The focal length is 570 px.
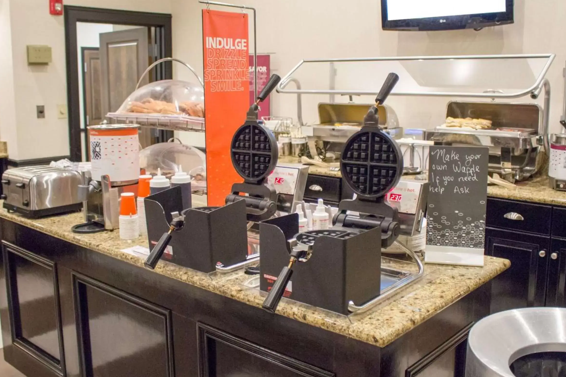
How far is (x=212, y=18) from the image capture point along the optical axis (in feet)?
8.12

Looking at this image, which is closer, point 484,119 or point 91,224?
point 91,224

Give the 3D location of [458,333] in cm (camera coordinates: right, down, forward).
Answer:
(53, 44, 173)

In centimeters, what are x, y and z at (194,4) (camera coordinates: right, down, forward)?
(-85, -176, 545)

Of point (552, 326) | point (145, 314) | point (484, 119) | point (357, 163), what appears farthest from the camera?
point (484, 119)

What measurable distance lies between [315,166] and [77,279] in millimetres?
1978

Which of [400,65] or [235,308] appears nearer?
[235,308]

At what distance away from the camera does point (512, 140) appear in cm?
308

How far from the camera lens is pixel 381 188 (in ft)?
5.30

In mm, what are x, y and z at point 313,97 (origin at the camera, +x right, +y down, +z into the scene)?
(247, -744, 4650)

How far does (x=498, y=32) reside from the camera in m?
3.62

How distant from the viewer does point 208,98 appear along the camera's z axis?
2481 mm

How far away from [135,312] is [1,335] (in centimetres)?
165

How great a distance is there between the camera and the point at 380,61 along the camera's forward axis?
391cm

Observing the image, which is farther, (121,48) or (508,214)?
(121,48)

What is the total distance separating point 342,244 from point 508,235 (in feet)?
6.41

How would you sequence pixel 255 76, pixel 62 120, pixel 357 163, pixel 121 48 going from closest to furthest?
pixel 357 163
pixel 255 76
pixel 62 120
pixel 121 48

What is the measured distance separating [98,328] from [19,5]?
3.26 metres

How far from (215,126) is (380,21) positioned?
2178 mm

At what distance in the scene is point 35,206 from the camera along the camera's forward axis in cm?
251

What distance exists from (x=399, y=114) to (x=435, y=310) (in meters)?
2.79

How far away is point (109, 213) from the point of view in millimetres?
2287

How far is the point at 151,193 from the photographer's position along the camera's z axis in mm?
2133
